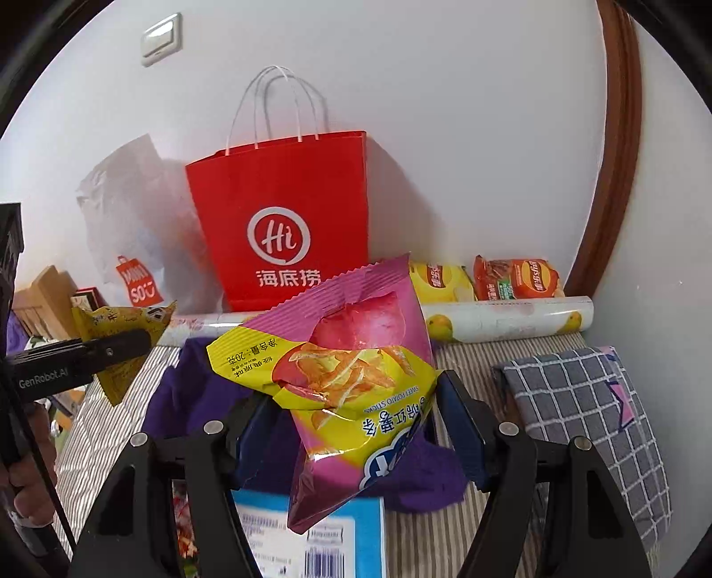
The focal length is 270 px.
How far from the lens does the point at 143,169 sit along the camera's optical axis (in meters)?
0.255

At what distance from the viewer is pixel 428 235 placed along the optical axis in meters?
0.456

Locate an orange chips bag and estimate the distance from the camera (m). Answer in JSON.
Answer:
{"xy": [516, 278], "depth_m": 0.425}

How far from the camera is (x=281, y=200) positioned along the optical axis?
299 millimetres

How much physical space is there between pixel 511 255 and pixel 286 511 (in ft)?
1.752

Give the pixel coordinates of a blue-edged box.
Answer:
(312, 534)

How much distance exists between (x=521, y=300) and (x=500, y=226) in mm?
155

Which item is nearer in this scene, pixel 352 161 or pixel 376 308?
pixel 376 308

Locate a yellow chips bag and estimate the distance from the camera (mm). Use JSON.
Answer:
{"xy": [438, 282], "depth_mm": 423}

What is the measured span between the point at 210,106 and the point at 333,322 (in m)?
0.424

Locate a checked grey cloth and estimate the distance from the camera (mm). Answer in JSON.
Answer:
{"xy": [579, 400], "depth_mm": 252}

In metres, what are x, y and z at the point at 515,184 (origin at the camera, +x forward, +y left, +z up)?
(0.385, -0.263, 0.202)

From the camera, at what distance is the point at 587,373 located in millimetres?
278

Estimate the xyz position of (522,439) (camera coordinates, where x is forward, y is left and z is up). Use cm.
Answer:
(6.3, -4.7, -4.0)

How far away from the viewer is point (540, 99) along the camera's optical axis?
278 mm

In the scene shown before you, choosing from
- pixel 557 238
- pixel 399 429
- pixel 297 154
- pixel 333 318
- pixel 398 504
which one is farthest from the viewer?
pixel 557 238

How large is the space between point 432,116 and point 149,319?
0.421m

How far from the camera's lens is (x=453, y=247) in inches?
18.48

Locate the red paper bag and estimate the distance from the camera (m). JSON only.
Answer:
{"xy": [285, 222], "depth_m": 0.318}

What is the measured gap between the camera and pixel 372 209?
0.425 metres

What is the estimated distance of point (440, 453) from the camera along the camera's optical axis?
22.0 centimetres

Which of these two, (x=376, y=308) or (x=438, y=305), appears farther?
(x=438, y=305)
